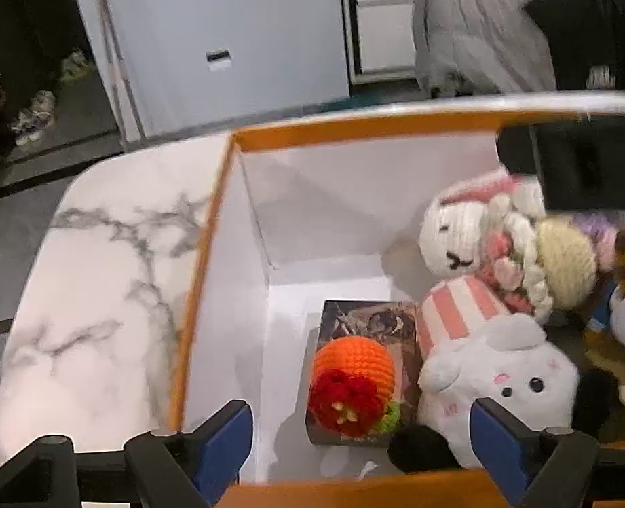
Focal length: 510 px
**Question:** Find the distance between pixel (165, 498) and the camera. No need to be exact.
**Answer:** roughly 3 inches

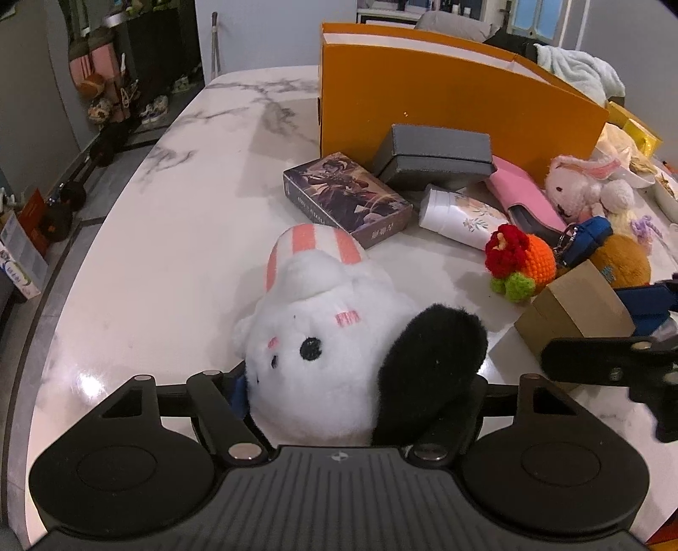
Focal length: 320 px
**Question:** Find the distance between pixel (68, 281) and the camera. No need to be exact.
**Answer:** roughly 39 inches

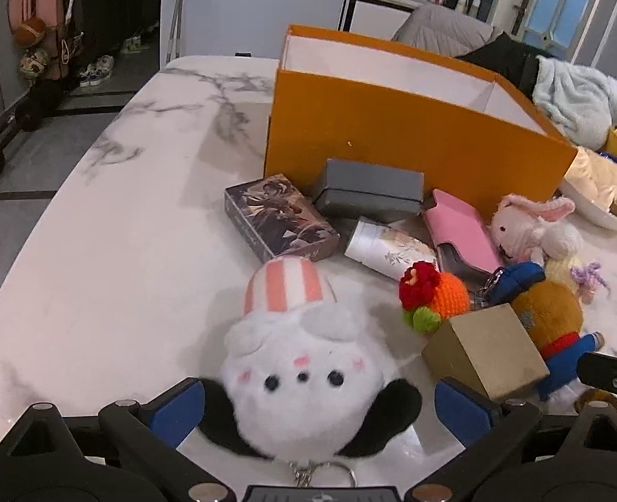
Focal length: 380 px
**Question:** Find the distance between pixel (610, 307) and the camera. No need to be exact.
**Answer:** roughly 13 inches

